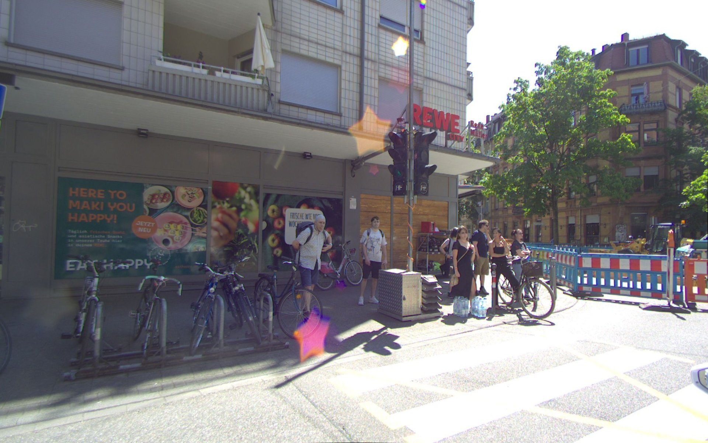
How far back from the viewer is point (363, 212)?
1080 cm

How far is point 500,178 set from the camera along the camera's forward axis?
106 ft

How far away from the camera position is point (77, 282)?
726cm

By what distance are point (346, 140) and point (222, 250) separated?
13.0 feet

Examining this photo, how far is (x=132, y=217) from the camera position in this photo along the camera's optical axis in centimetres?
779

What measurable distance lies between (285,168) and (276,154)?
432mm

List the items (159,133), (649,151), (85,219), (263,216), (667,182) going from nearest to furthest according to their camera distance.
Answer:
(85,219)
(159,133)
(263,216)
(667,182)
(649,151)

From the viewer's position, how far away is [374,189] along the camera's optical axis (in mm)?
11023

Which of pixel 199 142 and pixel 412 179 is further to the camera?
pixel 199 142

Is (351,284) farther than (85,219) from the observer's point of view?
Yes

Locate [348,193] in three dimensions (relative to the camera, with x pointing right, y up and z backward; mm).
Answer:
(-237, 833, -10470)

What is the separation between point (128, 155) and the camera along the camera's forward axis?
775cm

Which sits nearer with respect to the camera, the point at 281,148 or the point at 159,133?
the point at 159,133

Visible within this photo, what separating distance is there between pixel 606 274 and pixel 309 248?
482 inches

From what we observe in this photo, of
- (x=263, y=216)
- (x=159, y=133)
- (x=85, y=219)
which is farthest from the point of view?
(x=263, y=216)

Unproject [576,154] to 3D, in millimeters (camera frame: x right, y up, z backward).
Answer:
(18508, 5652, -30597)

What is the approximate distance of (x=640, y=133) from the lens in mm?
30592

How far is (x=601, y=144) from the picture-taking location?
92.1 feet

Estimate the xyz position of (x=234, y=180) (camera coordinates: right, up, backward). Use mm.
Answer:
(-2992, 1017, -8888)

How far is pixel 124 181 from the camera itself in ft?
25.3

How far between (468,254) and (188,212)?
6211mm

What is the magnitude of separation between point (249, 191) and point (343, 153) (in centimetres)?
280

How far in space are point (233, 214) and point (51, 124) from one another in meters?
3.80
